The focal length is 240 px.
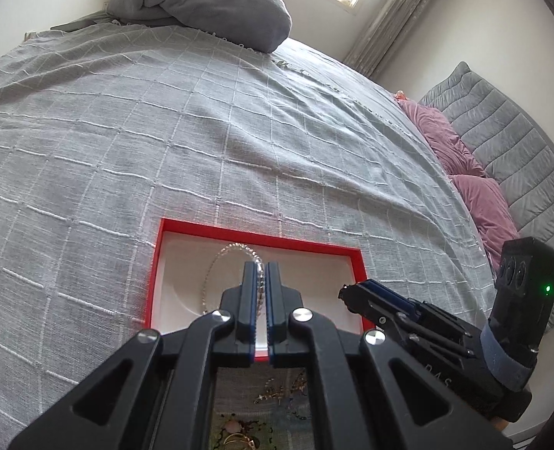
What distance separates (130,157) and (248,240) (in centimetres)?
17.0

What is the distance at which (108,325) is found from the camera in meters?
0.14

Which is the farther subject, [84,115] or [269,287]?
[84,115]

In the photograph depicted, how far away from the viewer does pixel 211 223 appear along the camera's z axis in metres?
0.23

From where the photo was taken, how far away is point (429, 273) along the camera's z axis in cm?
37.1

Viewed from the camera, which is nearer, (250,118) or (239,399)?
(239,399)

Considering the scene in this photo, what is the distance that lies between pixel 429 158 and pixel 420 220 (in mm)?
602

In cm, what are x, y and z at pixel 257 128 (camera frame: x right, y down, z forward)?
(-2.9, -15.5, 35.7)

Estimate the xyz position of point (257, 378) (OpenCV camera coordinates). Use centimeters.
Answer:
(-1.4, 13.2, 17.2)

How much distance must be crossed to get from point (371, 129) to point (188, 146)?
0.56 meters

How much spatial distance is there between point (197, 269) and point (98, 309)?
93 mm

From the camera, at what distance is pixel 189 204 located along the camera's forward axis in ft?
0.76

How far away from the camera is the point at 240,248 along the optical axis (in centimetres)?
18.3

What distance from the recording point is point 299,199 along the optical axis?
0.31 m

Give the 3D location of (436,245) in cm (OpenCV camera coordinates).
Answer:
(35.3, 4.9, 43.5)

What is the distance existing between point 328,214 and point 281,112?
225mm

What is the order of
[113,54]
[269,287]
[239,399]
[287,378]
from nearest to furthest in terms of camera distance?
[269,287] → [239,399] → [287,378] → [113,54]

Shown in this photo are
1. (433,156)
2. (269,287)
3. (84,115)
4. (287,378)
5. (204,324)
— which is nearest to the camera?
(204,324)

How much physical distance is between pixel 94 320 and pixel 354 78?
1384mm

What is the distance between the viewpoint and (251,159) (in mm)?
302

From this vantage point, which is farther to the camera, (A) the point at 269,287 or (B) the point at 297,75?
(B) the point at 297,75

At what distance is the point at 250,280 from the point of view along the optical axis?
0.340 feet

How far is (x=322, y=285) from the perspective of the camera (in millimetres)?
201
